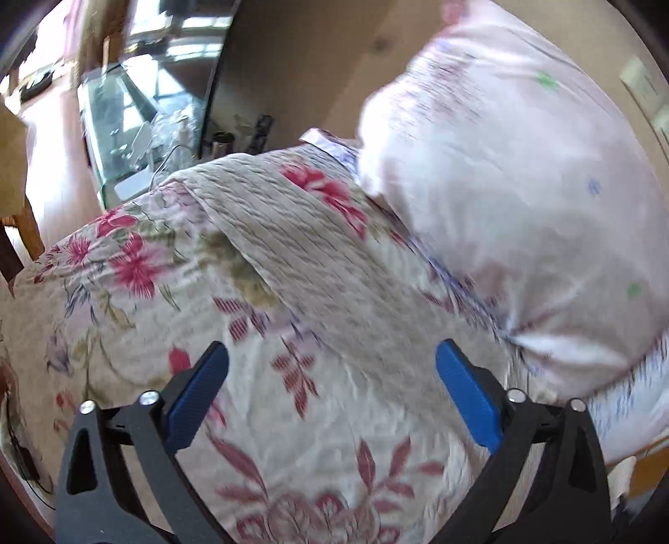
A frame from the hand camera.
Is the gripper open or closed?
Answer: It is open.
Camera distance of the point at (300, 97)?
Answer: 435 mm.
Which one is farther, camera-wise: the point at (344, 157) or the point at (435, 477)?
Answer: The point at (344, 157).
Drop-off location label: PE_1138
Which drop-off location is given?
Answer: PE_1138
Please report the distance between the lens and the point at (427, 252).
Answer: 293 mm.
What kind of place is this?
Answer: It is an indoor room, seemingly a bedroom or living area in a home.
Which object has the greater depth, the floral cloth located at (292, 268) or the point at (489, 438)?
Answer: The floral cloth located at (292, 268).
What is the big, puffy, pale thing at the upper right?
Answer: It looks like a pillow in a whitish cover with small coloured marks.
